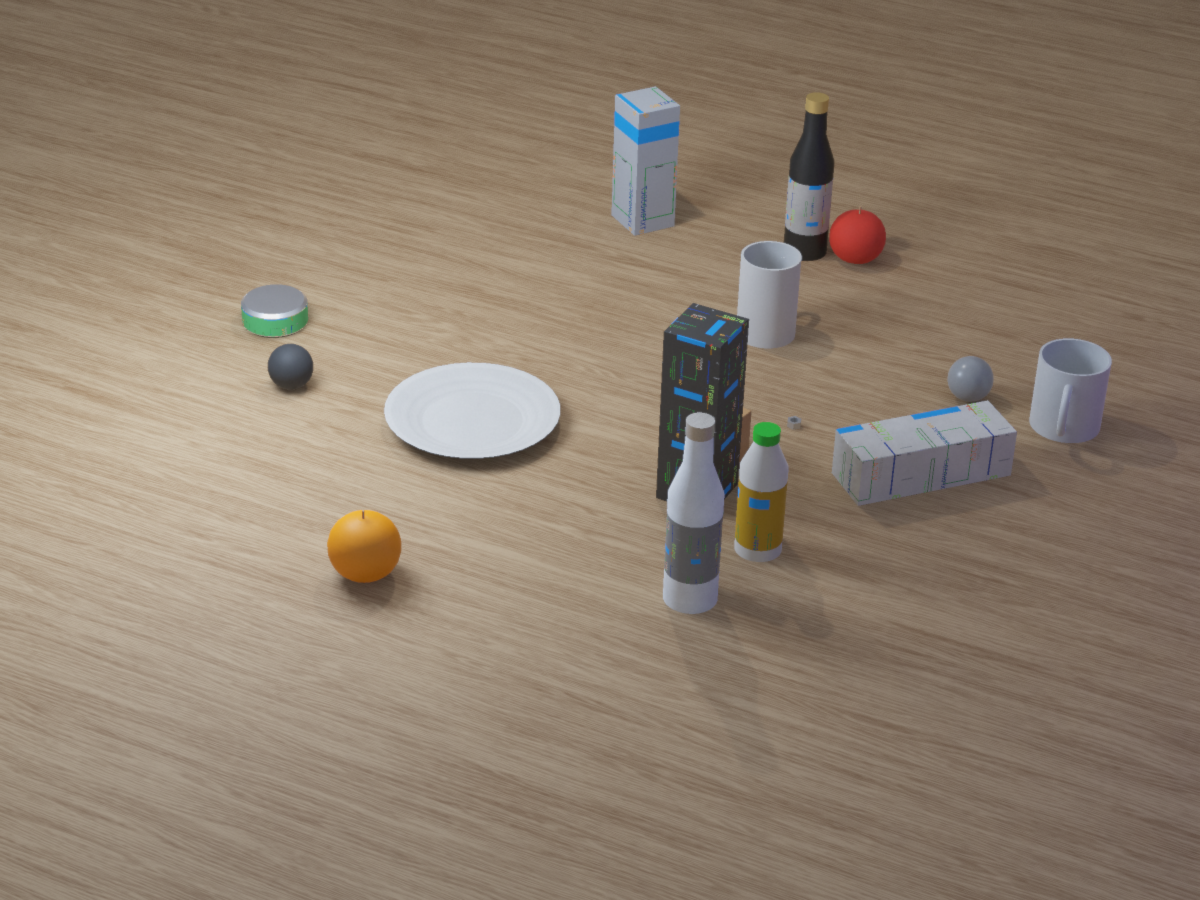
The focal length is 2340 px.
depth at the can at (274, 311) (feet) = 10
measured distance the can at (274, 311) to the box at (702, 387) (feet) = 2
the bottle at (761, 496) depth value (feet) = 8
